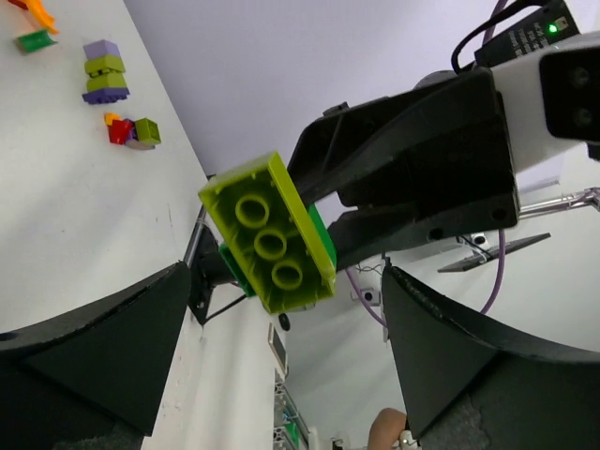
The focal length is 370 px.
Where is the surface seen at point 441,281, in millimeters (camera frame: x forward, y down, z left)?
(1209, 180, -471)

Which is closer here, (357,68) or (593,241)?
(357,68)

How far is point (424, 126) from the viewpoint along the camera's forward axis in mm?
170

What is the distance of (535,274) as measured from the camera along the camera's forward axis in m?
1.173

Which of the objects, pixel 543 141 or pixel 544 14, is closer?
pixel 543 141

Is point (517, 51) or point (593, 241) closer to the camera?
point (517, 51)

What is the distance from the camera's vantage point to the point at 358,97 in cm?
77.9

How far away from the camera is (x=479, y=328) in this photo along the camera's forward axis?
0.083 metres

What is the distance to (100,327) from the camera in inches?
3.35

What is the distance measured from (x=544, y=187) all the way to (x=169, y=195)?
0.909 m

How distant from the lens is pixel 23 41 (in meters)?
0.366

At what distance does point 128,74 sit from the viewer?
0.587m

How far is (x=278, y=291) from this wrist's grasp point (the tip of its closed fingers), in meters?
0.015

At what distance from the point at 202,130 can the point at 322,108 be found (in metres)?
0.272

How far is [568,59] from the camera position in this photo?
0.155m

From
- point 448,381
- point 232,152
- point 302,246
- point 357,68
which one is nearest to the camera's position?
point 448,381

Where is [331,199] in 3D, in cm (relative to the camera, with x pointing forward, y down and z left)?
(91.4, -7.0, -8.1)

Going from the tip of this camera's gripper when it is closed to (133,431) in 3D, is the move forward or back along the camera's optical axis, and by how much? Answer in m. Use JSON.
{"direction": "back", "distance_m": 0.047}

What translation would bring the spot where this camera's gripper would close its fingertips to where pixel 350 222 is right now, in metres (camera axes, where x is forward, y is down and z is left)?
(0.062, -0.020, -0.035)

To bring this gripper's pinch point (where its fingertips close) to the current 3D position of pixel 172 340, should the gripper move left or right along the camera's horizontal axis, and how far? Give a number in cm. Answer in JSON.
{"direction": "left", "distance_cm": 3.9}

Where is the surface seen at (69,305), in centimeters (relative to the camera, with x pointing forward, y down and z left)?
(36.3, 7.8, 22.9)

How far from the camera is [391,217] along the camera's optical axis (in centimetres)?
20.0

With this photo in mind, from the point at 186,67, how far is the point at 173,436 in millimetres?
648

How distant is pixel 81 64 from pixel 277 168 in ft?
1.547

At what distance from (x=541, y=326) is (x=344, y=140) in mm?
1469

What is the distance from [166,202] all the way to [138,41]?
29.5 cm

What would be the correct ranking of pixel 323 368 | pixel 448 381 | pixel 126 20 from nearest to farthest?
pixel 448 381 → pixel 126 20 → pixel 323 368
